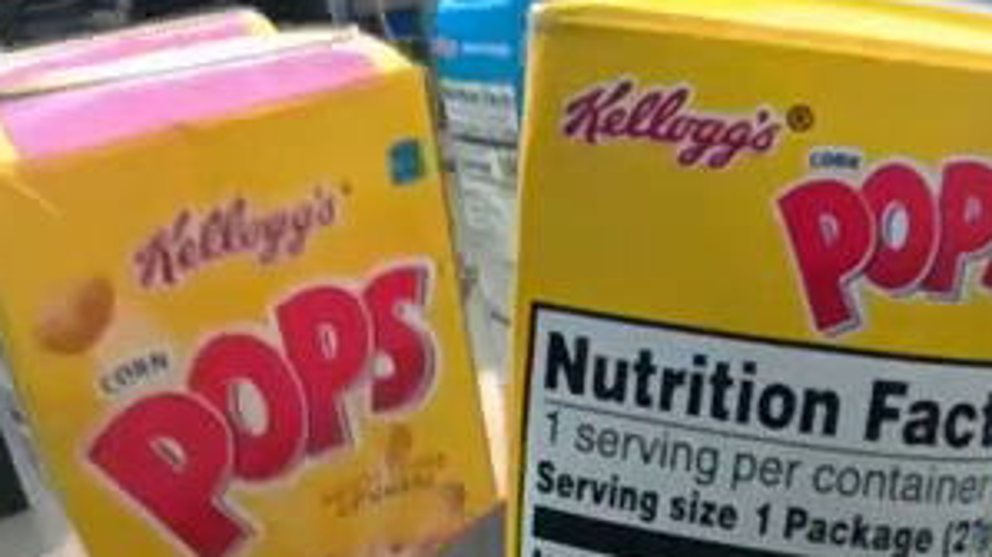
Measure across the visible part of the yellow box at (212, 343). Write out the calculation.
Physical size ≈ 7.3 cm
Edges: (8, 427), (450, 246)
Size in pixels = √((450 - 8)² + (427 - 246)²) = 478 px
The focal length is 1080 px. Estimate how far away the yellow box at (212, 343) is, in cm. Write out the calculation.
Depth = focal length × physical size / size in pixels = 1080 × 7.3 / 478 = 16.5 cm
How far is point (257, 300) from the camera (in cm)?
16.6
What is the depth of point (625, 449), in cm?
7.1
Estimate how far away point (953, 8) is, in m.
0.070
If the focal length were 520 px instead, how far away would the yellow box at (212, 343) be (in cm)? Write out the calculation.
Depth = focal length × physical size / size in pixels = 520 × 7.3 / 478 = 7.9 cm
